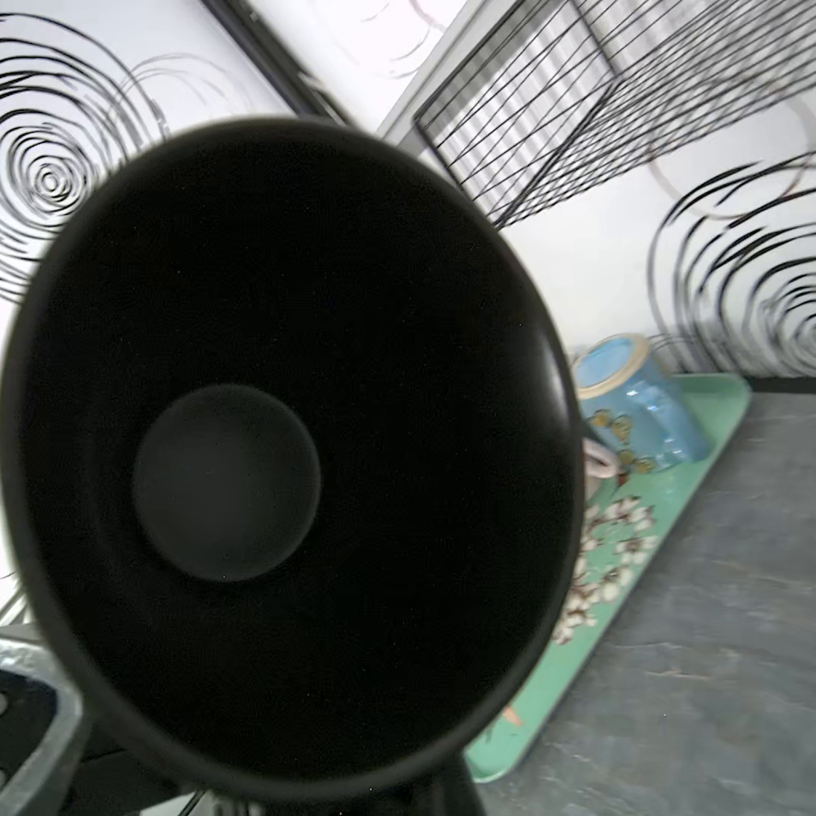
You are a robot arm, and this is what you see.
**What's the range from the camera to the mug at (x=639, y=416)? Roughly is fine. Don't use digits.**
Forty-seven centimetres.

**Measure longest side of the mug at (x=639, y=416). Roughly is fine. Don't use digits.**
Thirteen centimetres.

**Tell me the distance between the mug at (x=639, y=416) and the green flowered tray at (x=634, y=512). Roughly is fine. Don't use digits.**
Nine centimetres.

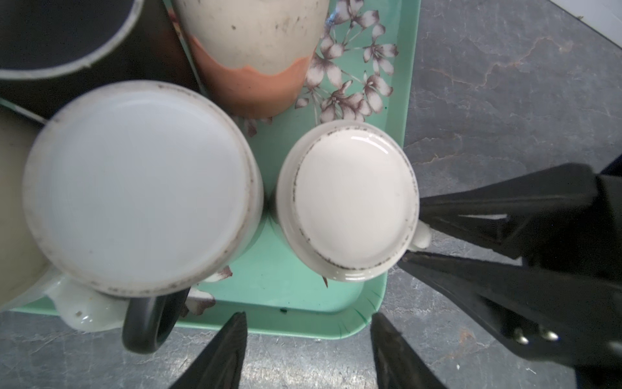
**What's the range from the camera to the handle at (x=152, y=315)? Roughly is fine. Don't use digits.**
Ten centimetres.

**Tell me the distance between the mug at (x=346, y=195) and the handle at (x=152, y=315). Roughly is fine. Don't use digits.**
Eleven centimetres.

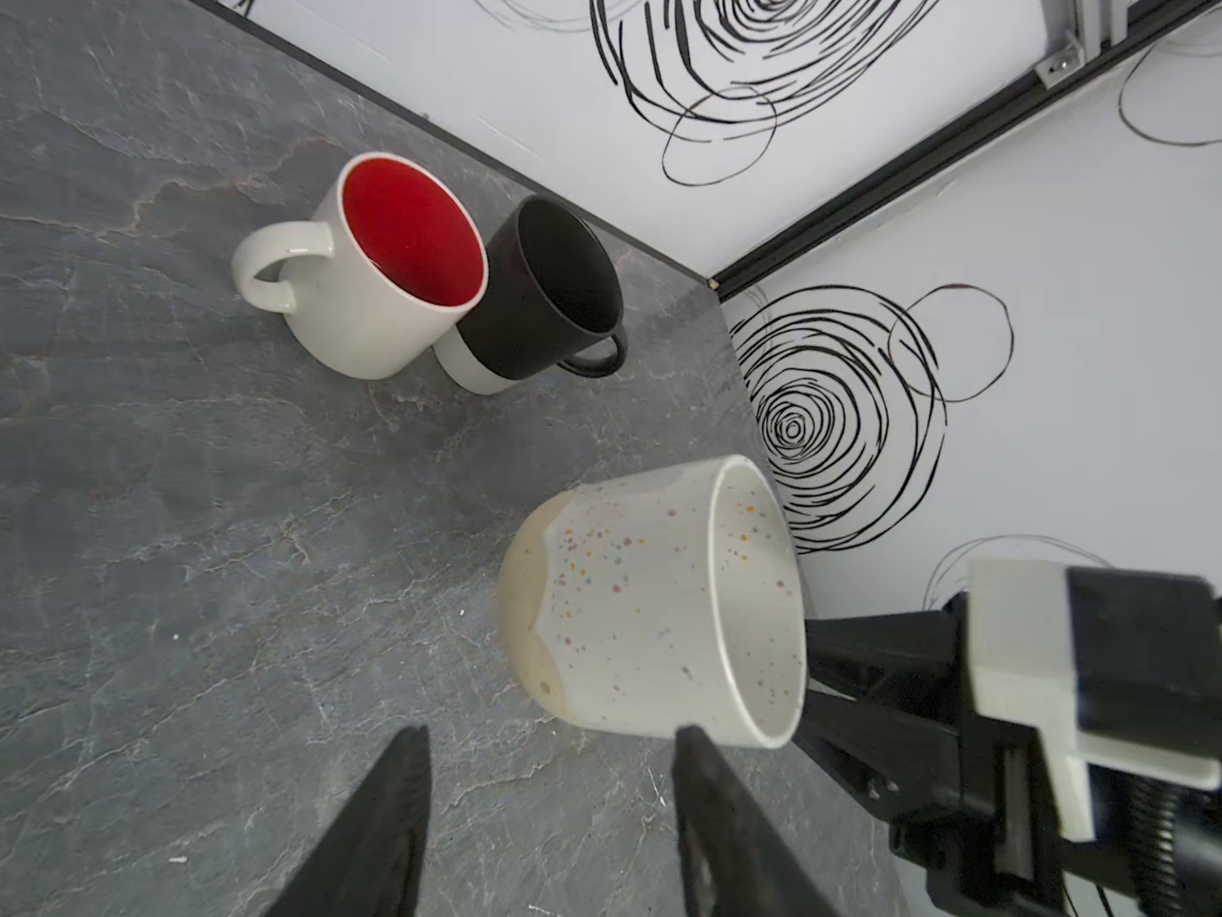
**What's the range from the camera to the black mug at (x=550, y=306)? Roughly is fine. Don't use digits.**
Thirty-one centimetres.

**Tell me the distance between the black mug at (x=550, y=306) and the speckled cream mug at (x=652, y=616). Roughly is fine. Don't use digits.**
Eighteen centimetres.

